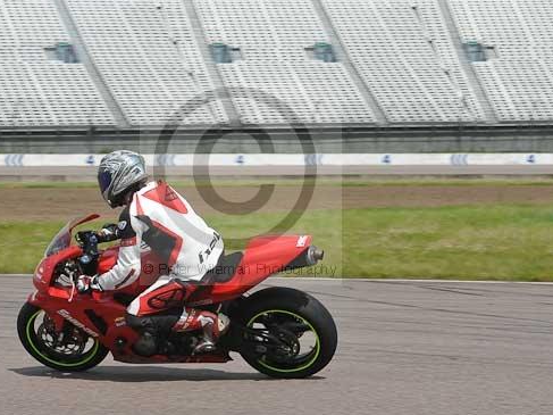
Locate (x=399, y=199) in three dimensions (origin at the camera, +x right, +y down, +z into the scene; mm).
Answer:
(3304, -215, 55286)

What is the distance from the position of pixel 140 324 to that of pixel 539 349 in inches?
154

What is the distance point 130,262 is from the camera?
1305cm

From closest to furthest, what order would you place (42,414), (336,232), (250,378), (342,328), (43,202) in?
(42,414) → (250,378) → (342,328) → (336,232) → (43,202)

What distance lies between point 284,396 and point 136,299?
1.32 metres

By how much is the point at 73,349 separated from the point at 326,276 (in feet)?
42.2

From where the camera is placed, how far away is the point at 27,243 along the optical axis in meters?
33.2

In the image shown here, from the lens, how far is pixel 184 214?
43.0 feet

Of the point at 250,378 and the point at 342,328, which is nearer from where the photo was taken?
the point at 250,378

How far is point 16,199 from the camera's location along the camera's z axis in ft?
175

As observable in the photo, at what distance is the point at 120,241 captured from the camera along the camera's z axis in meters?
13.3

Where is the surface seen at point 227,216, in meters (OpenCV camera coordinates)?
(-1.05, 0.20, 44.15)

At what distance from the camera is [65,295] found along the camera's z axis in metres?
13.3

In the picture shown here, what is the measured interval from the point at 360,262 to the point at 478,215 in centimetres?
1100

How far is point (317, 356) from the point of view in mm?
13198

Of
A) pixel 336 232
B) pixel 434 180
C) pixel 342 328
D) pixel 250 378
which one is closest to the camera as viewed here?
pixel 250 378

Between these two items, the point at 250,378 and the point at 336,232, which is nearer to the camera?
the point at 250,378

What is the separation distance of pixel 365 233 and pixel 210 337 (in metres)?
23.0

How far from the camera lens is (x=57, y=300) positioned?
43.7ft

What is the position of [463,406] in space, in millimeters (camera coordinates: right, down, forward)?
(1072, 1137, 11761)

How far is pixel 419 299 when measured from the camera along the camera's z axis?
21949 mm

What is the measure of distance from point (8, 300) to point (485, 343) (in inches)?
260

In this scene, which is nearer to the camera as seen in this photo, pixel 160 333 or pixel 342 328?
pixel 160 333
